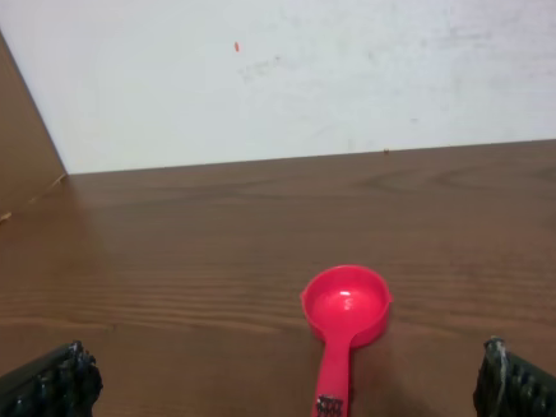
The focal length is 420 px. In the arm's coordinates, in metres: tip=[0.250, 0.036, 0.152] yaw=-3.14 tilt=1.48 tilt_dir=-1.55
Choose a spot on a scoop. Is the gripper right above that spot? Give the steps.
Scoop: pixel (341, 320)
Spot straight below the gripper: below the picture
Error right in the picture ≈ 0.015 m
Error up in the picture ≈ 0.171 m
Picture right, in the arm's axes = (cos(yaw), sin(yaw)) = (cos(-3.14), sin(-3.14)) = (-1.000, -0.002)
Picture up, in the arm's axes = (-sin(yaw), cos(yaw)) = (0.002, -1.000)
Move = error right * picture right + error up * picture up = 0.015 * (-1.000, -0.002) + 0.171 * (0.002, -1.000) = (-0.015, -0.171) m
Goal = tip + move = (0.250, 0.036) + (-0.015, -0.171) = (0.235, -0.135) m
Distance to move = sqrt((-0.015)^2 + (-0.171)^2) = 0.172 m
Lined up (within 0.02 m)? 0.172 >= 0.02, so no
